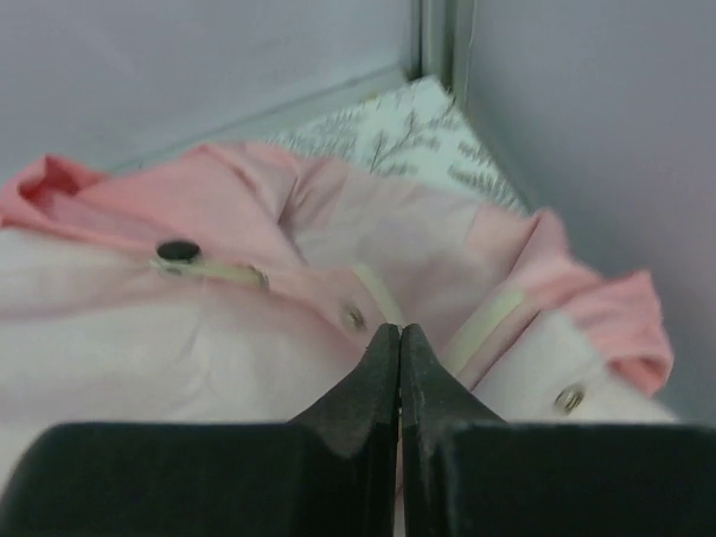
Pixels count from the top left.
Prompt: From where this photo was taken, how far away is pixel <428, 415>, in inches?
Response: 3.2 in

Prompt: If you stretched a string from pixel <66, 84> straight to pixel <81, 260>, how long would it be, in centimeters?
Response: 11.1 cm

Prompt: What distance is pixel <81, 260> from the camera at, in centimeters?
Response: 23.7 cm

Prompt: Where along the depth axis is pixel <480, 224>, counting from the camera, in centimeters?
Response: 22.4 cm

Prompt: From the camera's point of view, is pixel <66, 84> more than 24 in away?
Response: no

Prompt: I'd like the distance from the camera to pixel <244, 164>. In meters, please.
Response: 0.250 m

